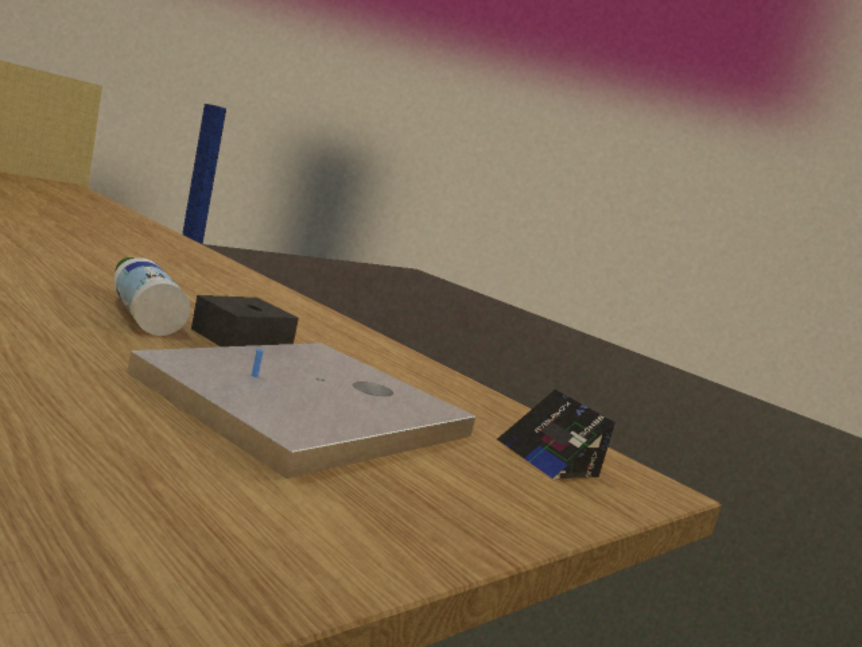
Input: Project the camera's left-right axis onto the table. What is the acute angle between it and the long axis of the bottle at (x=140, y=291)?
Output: roughly 58°
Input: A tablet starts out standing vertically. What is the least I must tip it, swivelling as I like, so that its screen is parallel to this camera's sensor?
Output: roughly 11°
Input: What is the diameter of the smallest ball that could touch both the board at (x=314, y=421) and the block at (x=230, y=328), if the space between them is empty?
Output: roughly 1.1 inches
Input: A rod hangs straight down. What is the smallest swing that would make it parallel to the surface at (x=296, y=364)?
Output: roughly 90°
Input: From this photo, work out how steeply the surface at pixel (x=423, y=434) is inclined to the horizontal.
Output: roughly 89°
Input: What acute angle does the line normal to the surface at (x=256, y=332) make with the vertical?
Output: roughly 90°
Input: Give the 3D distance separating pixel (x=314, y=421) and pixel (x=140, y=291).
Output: roughly 10.0 inches
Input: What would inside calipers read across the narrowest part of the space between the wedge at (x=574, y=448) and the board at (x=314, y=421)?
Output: roughly 0.9 inches
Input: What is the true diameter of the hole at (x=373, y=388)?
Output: roughly 1.4 inches
